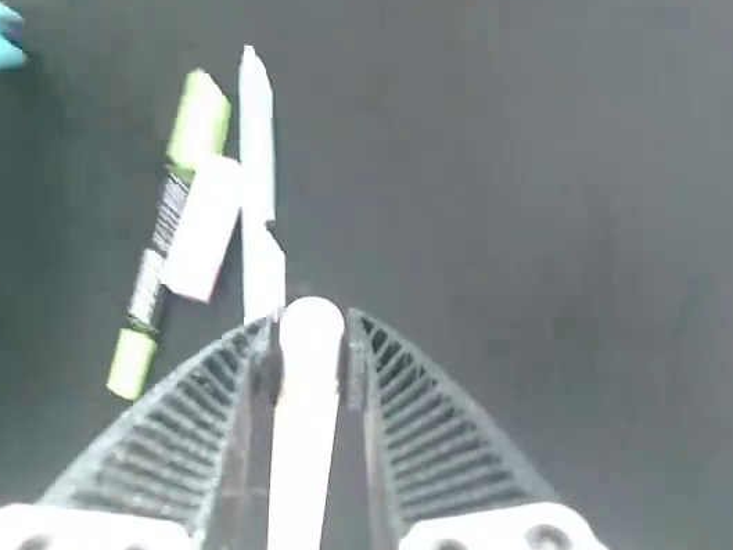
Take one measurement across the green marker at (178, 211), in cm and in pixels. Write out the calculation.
Real span ≈ 14.3 cm
Edge pixels: (128, 399), (213, 82)
Apparent span = √((213 − 128)² + (399 − 82)²) = 328 px
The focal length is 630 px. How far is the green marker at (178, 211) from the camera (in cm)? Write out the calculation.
Depth = focal length × real span ÷ apparent span = 630 × 14.3 ÷ 328 = 27.5 cm
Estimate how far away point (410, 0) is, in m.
0.313
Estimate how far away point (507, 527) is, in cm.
7.7
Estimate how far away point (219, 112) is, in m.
0.286
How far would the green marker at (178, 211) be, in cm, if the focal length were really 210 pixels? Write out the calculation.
Depth = focal length × real span ÷ apparent span = 210 × 14.3 ÷ 328 = 9.2 cm
